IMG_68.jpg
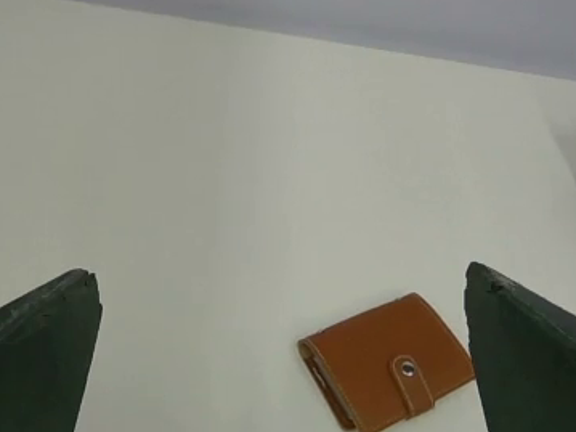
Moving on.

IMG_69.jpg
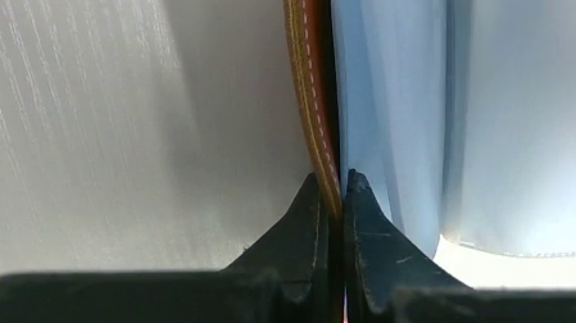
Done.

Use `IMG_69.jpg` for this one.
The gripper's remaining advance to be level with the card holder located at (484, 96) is 1.8 cm.
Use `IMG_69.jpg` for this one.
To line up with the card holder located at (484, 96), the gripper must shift right.
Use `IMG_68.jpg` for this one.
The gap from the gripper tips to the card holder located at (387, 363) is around 30.7 cm.
